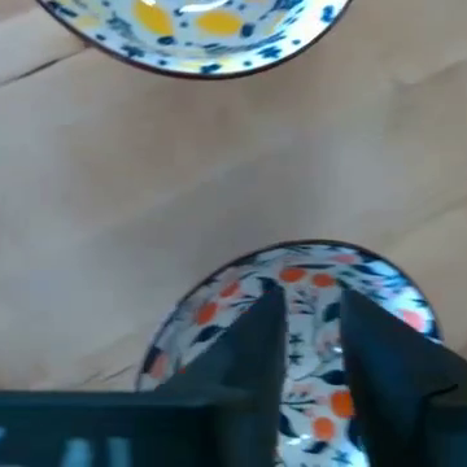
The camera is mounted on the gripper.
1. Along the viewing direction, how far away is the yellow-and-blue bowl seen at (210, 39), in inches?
The camera is 7.1 inches from the yellow-and-blue bowl seen at (210, 39).
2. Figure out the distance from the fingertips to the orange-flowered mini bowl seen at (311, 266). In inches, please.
Around 1.9 inches to the orange-flowered mini bowl seen at (311, 266).
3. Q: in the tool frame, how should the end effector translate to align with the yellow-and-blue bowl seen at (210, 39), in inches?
The move is 1.6 inches to the left and 2.9 inches up.
